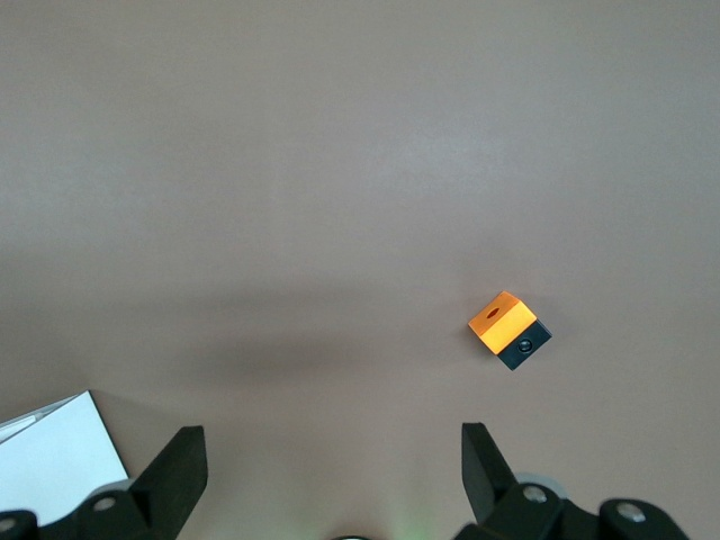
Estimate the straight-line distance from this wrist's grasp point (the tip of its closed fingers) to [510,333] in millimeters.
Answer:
445

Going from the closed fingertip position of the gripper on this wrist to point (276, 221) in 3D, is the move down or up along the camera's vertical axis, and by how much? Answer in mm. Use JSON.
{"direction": "up", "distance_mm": 133}

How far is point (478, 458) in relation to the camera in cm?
12.7

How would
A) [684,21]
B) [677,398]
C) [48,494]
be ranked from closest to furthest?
[48,494] → [684,21] → [677,398]

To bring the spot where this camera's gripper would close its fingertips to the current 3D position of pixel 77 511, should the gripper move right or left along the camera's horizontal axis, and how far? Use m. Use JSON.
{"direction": "left", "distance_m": 0.058}

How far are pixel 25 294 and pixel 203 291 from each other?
27.5 centimetres

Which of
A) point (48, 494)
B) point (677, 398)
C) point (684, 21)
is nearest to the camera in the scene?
point (48, 494)

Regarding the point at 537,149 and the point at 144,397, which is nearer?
the point at 537,149

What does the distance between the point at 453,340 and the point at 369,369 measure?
0.13 metres

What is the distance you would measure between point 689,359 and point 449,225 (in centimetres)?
40.7

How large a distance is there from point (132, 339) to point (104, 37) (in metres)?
0.43

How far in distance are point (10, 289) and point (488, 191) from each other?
0.72 metres

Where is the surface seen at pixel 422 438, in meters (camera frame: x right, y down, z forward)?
(0.092, 0.255, 0.665)

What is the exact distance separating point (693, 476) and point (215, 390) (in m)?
0.74

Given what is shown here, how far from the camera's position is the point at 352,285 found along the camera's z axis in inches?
24.99

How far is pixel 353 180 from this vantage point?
61.3 centimetres

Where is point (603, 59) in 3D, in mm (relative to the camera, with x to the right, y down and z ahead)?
(324, -286, 579)

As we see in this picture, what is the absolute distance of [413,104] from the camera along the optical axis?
1.955ft

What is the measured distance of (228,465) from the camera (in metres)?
0.68

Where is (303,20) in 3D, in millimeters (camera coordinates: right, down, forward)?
(-80, -340, 585)

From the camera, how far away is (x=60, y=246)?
64.1 cm

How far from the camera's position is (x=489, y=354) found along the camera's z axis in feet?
2.11

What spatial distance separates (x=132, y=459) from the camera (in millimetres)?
686

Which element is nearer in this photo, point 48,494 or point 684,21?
point 48,494

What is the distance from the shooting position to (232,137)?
61.1 cm

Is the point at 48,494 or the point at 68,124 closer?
the point at 48,494

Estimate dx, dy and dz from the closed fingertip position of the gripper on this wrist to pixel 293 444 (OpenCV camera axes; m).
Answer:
(-0.097, 0.209, 0.510)
